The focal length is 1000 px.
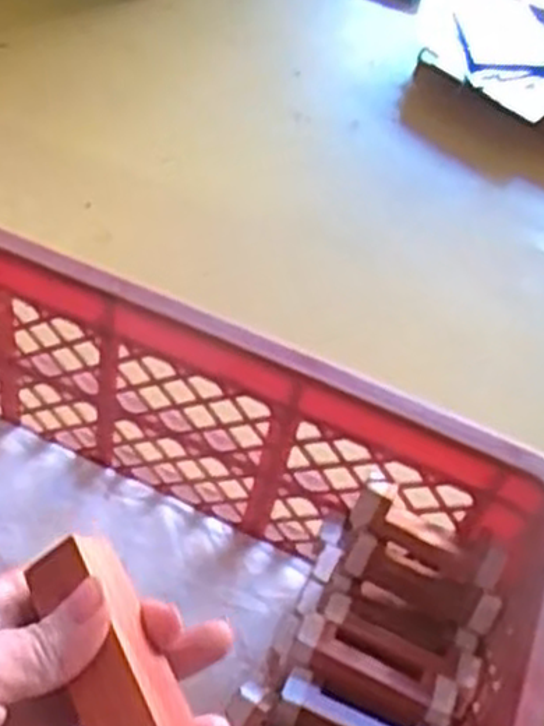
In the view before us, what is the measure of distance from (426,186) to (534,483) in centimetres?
43.1

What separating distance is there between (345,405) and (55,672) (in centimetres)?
25.4

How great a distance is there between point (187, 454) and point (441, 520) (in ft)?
0.502

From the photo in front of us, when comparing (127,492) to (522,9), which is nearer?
(127,492)

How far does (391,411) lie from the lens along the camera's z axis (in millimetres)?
510

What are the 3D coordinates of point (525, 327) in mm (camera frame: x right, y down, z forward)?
(193, -29, 798)

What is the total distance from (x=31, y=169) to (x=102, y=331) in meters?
0.312

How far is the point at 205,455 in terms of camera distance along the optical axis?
60.2 cm

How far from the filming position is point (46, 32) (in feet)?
2.975

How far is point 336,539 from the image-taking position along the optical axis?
1.887ft

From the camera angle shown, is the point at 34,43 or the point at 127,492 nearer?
the point at 127,492

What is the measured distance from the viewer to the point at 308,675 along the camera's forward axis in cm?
49.7

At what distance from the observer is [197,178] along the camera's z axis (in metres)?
0.814

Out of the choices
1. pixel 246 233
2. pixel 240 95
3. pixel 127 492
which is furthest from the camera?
pixel 240 95

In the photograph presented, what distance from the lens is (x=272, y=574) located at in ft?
2.060

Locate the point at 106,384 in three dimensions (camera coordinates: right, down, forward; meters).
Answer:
(-0.097, 0.012, 0.584)

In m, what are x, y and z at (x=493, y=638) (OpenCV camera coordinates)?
(0.108, 0.136, 0.528)

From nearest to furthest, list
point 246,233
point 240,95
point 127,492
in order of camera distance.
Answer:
point 127,492
point 246,233
point 240,95

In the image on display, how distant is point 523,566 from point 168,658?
0.855 feet

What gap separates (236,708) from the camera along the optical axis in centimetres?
48.0

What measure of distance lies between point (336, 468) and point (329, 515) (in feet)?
0.136

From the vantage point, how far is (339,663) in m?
0.496

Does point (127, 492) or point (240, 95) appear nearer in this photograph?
point (127, 492)
